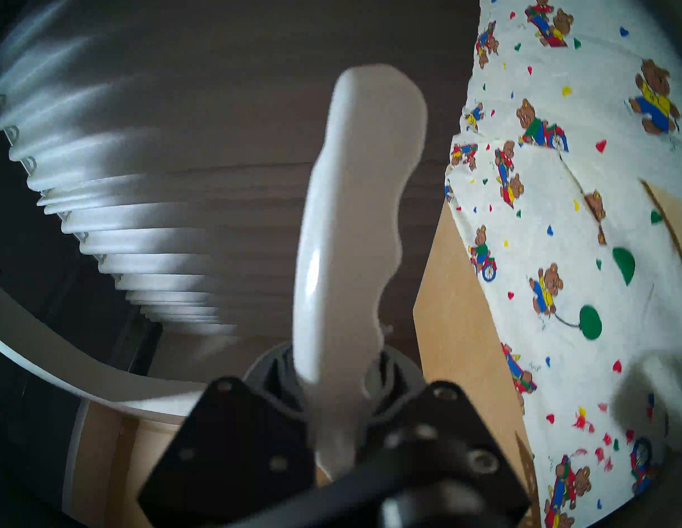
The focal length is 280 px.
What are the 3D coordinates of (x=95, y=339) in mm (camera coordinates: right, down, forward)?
(-2195, 691, 2086)

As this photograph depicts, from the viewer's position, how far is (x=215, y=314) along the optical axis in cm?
211.9

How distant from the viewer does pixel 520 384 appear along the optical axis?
0.254 metres

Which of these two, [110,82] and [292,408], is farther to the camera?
[110,82]

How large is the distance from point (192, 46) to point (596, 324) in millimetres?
1238

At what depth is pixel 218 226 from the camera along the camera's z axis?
4.593ft

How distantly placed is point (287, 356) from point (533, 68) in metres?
0.302

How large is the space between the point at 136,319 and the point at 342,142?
3.158 metres

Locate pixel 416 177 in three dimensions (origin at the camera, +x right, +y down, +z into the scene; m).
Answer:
(0.331, -0.374, 1.161)

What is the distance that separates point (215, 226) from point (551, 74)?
1.480m

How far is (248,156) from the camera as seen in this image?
110.8cm

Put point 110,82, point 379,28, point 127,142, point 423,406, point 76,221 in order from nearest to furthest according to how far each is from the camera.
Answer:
point 423,406 → point 379,28 → point 110,82 → point 127,142 → point 76,221

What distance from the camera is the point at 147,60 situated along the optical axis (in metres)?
0.814

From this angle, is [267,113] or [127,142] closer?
[267,113]

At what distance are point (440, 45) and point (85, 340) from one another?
3.162 meters

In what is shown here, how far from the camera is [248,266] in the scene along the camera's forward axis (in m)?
1.635

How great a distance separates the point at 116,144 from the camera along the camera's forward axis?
1.065 meters

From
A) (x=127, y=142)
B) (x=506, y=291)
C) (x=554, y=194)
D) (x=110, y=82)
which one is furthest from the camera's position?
(x=127, y=142)

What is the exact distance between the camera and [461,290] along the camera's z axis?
443mm

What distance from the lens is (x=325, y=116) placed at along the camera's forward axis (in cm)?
98.2

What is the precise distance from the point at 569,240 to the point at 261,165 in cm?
114.8

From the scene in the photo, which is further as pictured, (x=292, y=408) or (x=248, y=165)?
(x=248, y=165)

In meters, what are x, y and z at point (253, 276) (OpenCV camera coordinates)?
(-0.557, 0.079, 1.711)
